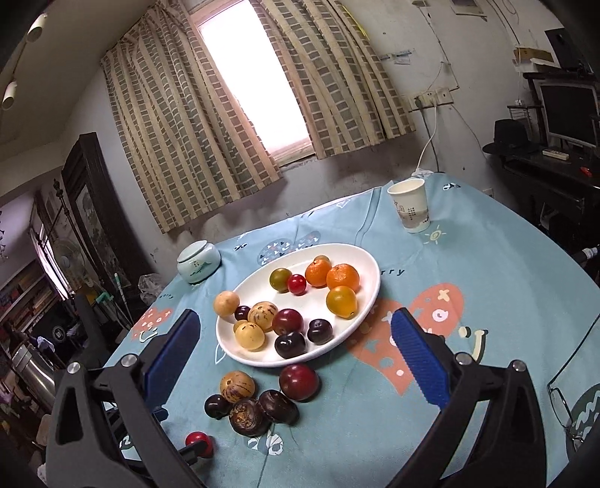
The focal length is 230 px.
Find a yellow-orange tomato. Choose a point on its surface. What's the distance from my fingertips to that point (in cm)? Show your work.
Where the fingertips would meet: pixel (298, 308), depth ≈ 12.9 cm
Yellow-orange tomato: pixel (340, 300), depth ≈ 27.0 cm
Forward = object depth − fingertip depth = 27.0 − 12.9 = 14.1 cm
Right of the fingertips ≈ 5.2 cm
Down from the fingertips ≈ 3.1 cm
Straight-line distance = √(forward² + right² + down²) = √(14.1² + 5.2² + 3.1²) = 15.3 cm
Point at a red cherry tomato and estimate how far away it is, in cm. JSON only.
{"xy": [296, 282], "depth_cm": 35.9}
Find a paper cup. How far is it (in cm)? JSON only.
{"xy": [409, 197], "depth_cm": 34.9}
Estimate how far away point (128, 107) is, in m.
0.97
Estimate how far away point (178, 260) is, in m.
0.62
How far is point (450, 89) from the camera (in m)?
0.77
